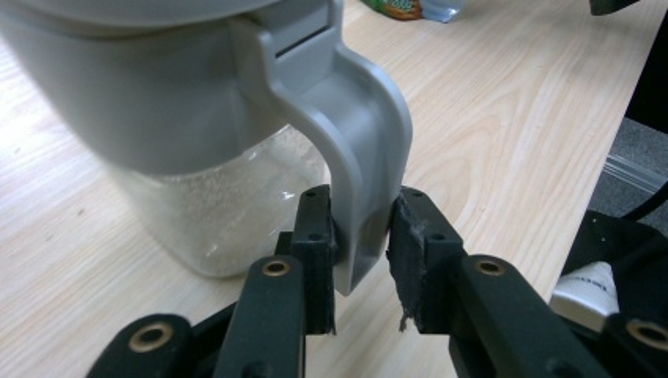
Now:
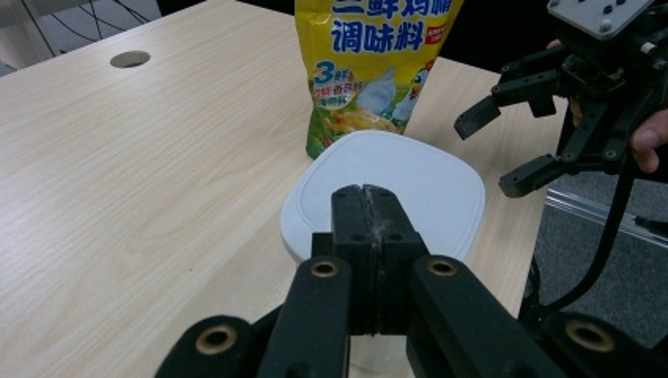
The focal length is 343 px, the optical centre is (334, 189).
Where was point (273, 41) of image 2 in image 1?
out of view
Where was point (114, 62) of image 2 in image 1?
out of view
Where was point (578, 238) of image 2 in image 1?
[616, 200]
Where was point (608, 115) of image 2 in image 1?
out of view
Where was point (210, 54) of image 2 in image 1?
out of view
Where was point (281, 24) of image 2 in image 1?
out of view
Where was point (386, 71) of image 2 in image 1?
out of view
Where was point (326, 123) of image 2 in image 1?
out of view
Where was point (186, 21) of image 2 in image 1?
out of view
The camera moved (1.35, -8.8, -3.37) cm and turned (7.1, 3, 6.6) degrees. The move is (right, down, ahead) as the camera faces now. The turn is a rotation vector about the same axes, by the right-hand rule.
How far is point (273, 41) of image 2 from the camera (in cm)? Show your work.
In image 1: out of view, so can't triangulate
Estimated depth ≈ 51.2 cm
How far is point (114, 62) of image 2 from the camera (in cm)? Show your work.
In image 1: out of view, so can't triangulate
Estimated depth ≈ 44.5 cm
